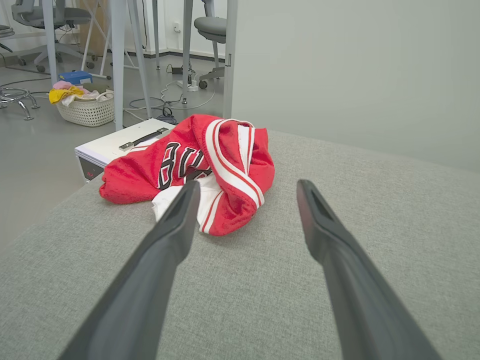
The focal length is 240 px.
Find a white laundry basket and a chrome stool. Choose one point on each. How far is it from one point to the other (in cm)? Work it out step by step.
White laundry basket: at (88, 113), depth ≈ 121.0 cm
Chrome stool: at (12, 93), depth ≈ 134.5 cm
Difference across the image ≈ 56.3 cm
Depth difference = 134.5 - 121.0 = 13.5 cm
Straight-line distance = √(difference across the image² + depth difference²) = √(56.3² + 13.5²) = 57.9 cm
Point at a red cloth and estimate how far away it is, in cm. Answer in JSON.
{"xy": [205, 145], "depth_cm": 29.8}
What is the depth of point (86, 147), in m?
0.774
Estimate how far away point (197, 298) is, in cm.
20.7
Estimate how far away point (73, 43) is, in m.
2.354
